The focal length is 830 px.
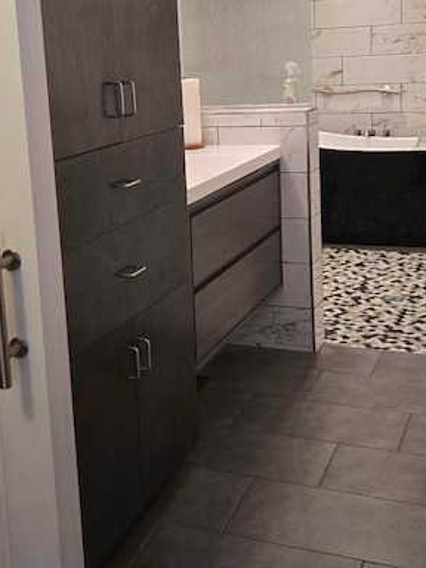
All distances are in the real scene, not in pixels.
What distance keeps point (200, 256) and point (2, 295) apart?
4.71ft

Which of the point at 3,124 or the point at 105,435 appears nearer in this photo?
the point at 3,124

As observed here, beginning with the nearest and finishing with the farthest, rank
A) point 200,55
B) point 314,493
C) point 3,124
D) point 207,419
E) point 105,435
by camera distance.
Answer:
point 3,124, point 105,435, point 314,493, point 207,419, point 200,55

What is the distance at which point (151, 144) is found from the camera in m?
2.38

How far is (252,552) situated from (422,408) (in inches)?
43.7

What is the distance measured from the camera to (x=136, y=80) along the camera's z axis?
228 centimetres

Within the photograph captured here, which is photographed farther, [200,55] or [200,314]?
[200,55]

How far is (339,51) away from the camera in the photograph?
668 centimetres

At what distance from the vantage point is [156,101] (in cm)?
241

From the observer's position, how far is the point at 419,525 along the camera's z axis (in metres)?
2.54

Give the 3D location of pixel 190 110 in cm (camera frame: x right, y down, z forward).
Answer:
(-10, -80, 373)

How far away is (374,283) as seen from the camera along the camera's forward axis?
4.90 meters

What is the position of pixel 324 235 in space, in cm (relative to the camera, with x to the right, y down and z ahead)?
(77, -34, 583)

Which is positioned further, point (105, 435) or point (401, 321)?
point (401, 321)

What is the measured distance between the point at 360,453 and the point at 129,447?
944 millimetres

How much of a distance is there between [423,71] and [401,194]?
1.50m

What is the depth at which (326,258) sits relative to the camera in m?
5.50

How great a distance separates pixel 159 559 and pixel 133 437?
1.11 feet

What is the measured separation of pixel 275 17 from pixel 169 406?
78.0 inches

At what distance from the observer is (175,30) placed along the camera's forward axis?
2536mm

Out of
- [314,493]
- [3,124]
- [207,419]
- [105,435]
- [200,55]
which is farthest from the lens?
[200,55]

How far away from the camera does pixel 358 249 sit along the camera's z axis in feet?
18.7

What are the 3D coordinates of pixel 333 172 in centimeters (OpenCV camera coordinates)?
(81, -76, 563)
